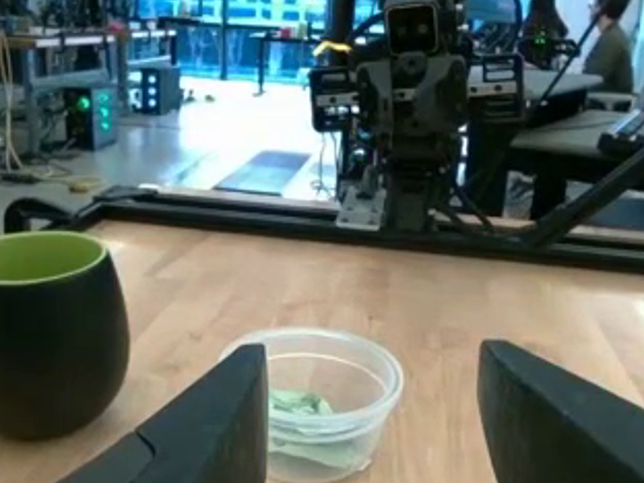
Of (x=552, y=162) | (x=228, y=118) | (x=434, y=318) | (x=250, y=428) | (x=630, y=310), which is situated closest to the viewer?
(x=250, y=428)

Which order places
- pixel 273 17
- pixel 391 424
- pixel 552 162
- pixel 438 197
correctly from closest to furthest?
pixel 391 424 → pixel 438 197 → pixel 552 162 → pixel 273 17

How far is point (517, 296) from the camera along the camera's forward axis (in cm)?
66.7

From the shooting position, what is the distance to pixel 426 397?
0.465 m

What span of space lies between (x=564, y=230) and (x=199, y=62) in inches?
196.77

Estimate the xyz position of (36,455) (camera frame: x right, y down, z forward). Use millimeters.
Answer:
(-163, 122, 374)

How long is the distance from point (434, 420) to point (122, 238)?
0.450 metres

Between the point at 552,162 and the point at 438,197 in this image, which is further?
the point at 552,162

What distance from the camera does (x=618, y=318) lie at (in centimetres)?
62.6

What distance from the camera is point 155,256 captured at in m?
0.703

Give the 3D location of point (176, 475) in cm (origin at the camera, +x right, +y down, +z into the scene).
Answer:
(-1.4, 2.3, 6.4)

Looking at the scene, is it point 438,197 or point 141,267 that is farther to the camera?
point 438,197

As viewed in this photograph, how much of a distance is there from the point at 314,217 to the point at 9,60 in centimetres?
467.6

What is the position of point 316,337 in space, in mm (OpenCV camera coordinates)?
(-4, 62, 434)

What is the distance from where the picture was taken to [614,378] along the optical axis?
513 mm

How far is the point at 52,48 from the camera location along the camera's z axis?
4928mm

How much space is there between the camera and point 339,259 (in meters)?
0.733

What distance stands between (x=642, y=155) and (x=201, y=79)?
505.5cm

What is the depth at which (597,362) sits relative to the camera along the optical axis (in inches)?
21.19

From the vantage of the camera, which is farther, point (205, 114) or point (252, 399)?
point (205, 114)

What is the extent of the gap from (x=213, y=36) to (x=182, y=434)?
18.004 feet

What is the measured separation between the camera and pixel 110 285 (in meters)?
0.387

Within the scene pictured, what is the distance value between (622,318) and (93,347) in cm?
48.1
